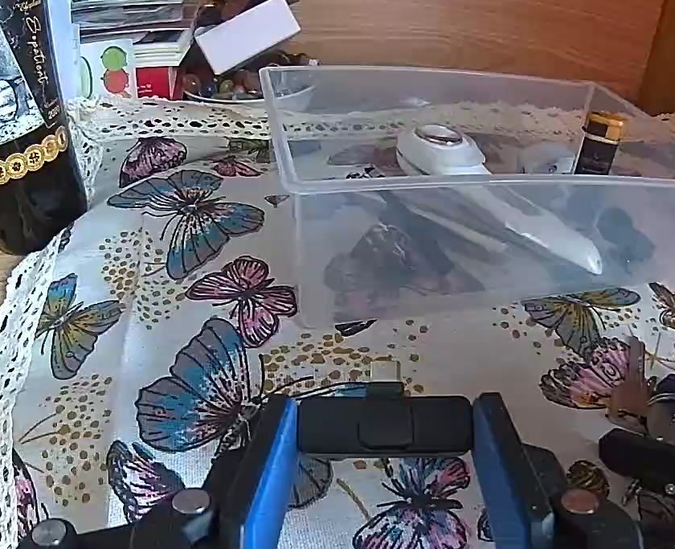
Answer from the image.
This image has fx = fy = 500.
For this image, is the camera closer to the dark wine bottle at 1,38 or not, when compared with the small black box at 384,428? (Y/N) N.
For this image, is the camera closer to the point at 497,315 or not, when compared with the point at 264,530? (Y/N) N.
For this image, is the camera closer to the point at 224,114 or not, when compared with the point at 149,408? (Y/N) N.
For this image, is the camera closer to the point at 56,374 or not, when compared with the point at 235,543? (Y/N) N.
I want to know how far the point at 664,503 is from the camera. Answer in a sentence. Along the camera's viewing axis, the point at 664,503 is 14.4 cm out.
